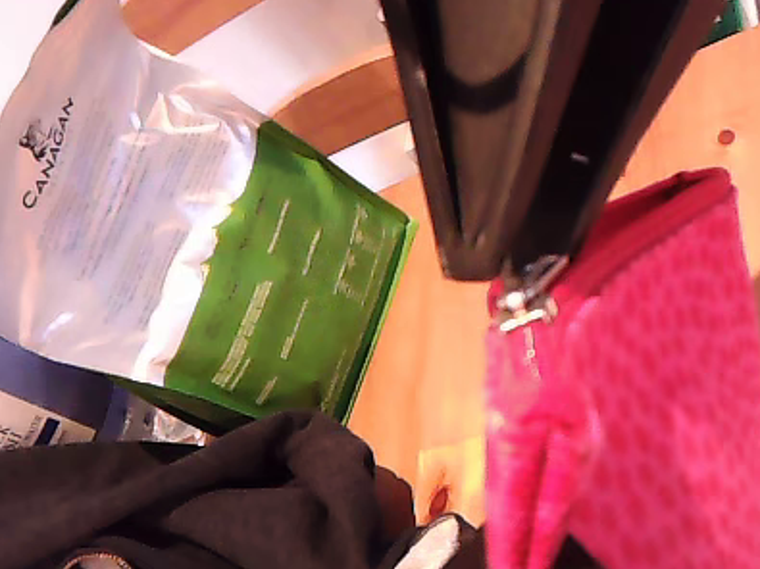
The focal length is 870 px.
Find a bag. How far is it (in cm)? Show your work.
Position in the image: (151, 235)
Edges: (0, 118), (391, 295)
Size in the image = sqrt((391 - 0)^2 + (295 - 118)^2) = 429 px
True size: about 24.4 cm
Distance = focal length * true size / size in the image = 870 * 24.4 / 429 = 49.5 cm
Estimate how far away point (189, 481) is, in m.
0.447
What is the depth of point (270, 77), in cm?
98.8
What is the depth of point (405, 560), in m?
0.448
